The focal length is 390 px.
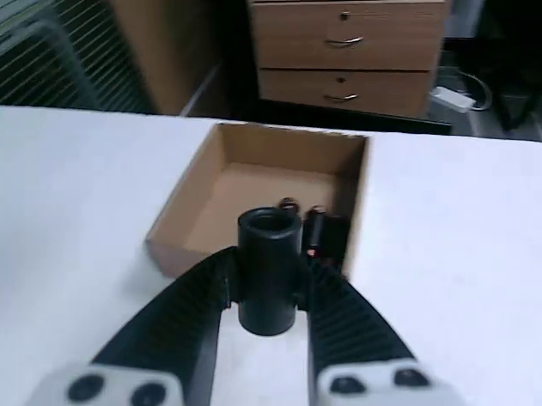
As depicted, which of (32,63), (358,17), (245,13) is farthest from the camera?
(245,13)

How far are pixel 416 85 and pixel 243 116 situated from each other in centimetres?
83.6

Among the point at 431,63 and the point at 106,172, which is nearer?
the point at 106,172

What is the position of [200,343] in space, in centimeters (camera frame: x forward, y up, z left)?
(9.0, -3.2, 1.6)

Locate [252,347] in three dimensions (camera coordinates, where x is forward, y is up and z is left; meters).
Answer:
(0.282, -0.105, 0.013)

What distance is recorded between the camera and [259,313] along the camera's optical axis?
0.429 feet

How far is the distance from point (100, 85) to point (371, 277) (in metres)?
1.036

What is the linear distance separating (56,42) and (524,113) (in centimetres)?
161.0

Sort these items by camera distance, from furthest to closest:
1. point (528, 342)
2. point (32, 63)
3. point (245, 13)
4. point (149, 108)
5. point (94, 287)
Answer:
point (245, 13) → point (149, 108) → point (32, 63) → point (94, 287) → point (528, 342)

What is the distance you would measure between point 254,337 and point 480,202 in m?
0.239

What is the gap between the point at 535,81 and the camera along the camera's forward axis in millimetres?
1710

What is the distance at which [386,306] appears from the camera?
294 mm

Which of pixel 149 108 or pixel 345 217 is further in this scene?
pixel 149 108

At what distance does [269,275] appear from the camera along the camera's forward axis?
0.406 ft

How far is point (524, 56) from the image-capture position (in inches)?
69.55

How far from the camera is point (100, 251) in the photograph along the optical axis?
14.13 inches

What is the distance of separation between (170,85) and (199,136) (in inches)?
34.03

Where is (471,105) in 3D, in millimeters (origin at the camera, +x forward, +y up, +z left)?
(1599, 407, -832)

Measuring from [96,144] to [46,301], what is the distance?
21.5 centimetres

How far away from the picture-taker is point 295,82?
1.228 meters

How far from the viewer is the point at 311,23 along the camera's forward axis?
107.6 centimetres

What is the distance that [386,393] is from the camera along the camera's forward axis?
7.3 centimetres

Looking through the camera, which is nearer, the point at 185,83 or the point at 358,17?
the point at 358,17
